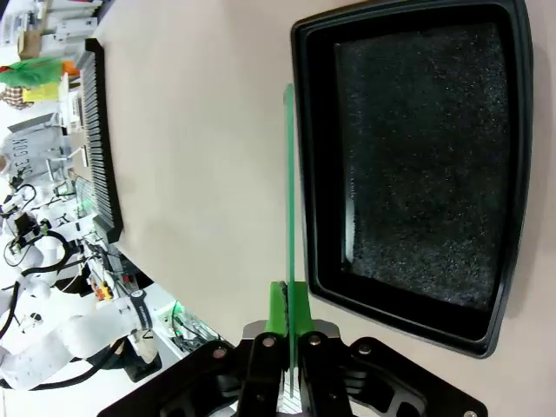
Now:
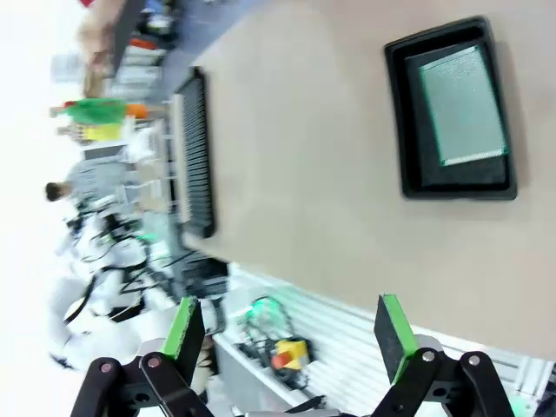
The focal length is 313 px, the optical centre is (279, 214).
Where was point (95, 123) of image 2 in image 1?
[30, 85]
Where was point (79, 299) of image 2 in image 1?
[5, 311]
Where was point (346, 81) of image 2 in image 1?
[239, 75]
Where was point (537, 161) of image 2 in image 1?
[543, 288]
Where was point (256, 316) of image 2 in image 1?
[183, 311]
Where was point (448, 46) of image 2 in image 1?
[420, 37]
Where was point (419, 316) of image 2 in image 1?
hidden
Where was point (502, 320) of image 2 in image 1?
out of view
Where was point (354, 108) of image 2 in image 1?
[249, 121]
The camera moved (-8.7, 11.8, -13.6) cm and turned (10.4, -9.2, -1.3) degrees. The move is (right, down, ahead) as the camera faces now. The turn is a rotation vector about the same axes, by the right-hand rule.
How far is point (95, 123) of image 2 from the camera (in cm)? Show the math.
Same point in image 1: (30, 85)
Lens distortion: too large to triangulate
Depth ~ 335.0 cm
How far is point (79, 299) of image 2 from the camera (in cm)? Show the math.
Same point in image 1: (5, 311)
Lens distortion: too large to triangulate
Depth ~ 86.9 cm
